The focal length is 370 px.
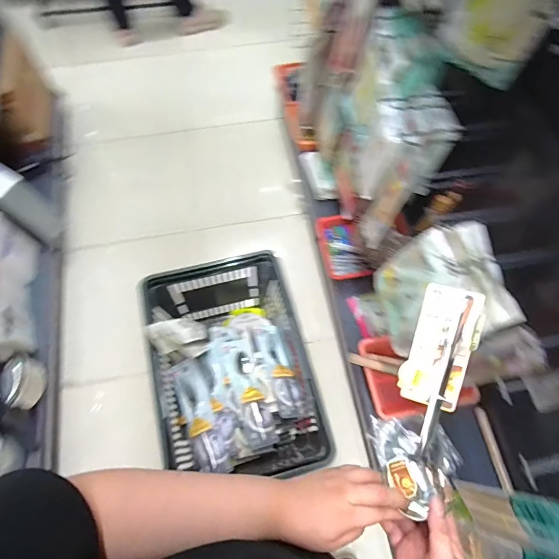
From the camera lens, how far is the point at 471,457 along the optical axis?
1238 mm

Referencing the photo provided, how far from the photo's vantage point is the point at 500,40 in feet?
2.36

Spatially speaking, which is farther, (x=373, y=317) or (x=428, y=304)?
(x=373, y=317)

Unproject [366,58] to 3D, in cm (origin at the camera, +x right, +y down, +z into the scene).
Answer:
(22.8, -57.6, 97.8)

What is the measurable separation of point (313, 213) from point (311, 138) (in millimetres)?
339

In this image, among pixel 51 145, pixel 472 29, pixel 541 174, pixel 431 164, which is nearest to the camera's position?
pixel 472 29

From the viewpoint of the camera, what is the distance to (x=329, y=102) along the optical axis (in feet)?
4.27

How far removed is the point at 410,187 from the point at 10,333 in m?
1.33

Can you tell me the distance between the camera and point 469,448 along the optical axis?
1244 millimetres

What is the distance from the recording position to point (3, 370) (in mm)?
1188

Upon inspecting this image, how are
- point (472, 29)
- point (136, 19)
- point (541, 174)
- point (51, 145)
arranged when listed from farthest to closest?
1. point (136, 19)
2. point (51, 145)
3. point (541, 174)
4. point (472, 29)

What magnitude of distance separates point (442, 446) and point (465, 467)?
9.1 cm

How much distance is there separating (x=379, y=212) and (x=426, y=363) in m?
0.66

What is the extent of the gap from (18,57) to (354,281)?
171.2 cm

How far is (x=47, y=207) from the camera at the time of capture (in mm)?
1462

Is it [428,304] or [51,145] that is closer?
[428,304]

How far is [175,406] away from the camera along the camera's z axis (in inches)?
31.35

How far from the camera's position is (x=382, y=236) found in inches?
41.20

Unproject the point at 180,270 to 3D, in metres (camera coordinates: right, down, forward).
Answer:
(-0.228, -0.021, 0.864)

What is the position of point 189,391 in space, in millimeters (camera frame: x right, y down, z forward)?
(-199, 249, 831)

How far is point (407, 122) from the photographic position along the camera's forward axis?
90.0 cm

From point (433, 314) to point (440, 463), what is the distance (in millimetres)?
1015
